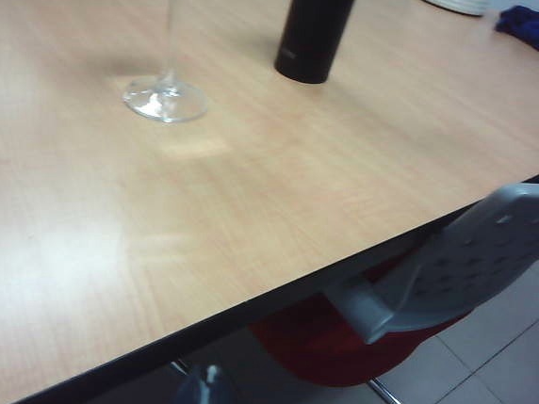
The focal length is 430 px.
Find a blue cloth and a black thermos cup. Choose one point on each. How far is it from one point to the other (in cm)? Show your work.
Blue cloth: pixel (518, 21), depth ~ 88.9 cm
Black thermos cup: pixel (319, 8), depth ~ 43.9 cm
Gap in the image plane ~ 52.7 cm
Depth gap = 88.9 - 43.9 = 45.0 cm
Straight-line distance = sqrt(gap in the image plane**2 + depth gap**2) = sqrt(52.7**2 + 45.0**2) = 69.3 cm
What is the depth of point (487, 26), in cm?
89.8
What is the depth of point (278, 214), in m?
0.298
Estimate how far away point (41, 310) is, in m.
0.207
